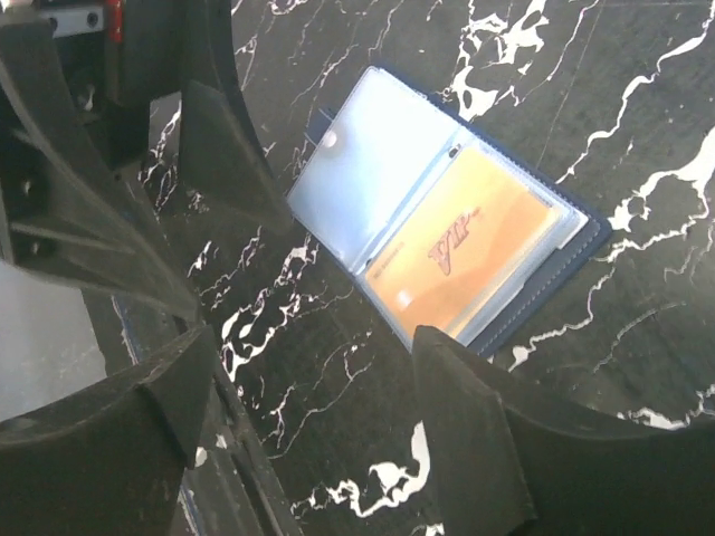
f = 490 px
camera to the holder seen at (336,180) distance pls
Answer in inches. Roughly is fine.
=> Roughly 11in.
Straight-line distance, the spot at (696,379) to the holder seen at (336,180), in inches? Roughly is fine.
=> Roughly 7in.
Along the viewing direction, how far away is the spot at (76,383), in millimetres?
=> Roughly 498mm.
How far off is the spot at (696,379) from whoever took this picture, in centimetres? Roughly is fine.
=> Roughly 18cm.
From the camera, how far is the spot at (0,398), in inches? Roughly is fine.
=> Roughly 26in.
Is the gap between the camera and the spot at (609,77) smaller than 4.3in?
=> No.
